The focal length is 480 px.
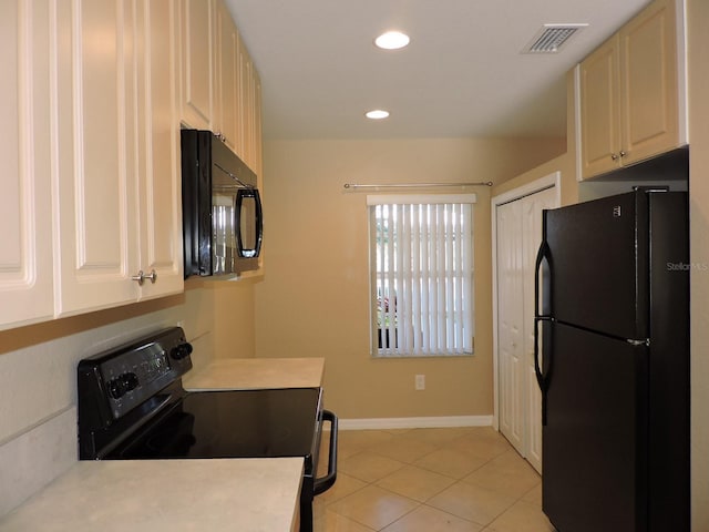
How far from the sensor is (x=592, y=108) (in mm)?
2268

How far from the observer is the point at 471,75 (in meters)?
2.46

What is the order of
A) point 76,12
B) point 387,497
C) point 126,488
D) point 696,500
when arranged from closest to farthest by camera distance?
point 76,12
point 126,488
point 696,500
point 387,497

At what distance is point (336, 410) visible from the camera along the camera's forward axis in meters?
3.91

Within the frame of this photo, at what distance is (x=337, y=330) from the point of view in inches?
153

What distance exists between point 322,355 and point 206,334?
1722mm

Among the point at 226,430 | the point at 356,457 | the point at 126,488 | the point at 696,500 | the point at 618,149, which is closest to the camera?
the point at 126,488

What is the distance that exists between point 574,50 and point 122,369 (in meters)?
2.26

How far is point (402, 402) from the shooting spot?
3934 millimetres

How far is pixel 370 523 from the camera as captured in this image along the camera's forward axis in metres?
2.49

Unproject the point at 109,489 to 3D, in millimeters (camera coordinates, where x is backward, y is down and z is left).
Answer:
(-1007, 467, 514)

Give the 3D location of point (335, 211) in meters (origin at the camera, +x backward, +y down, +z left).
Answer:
(-3.87, -0.44, 0.16)

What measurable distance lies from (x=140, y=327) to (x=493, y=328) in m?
2.88

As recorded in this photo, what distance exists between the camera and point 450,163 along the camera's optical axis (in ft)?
12.7

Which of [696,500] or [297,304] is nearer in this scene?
[696,500]

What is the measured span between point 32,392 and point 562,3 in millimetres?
2054

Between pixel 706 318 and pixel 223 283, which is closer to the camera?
pixel 706 318

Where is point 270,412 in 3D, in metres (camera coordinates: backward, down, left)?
(-1.51, 0.46, 0.26)

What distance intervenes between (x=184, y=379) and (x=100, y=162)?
1.29 metres

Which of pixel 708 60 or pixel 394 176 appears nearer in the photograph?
pixel 708 60

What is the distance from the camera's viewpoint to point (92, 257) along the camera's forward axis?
0.81 meters

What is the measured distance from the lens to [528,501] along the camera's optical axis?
106 inches

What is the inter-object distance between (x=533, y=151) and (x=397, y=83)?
1778 mm
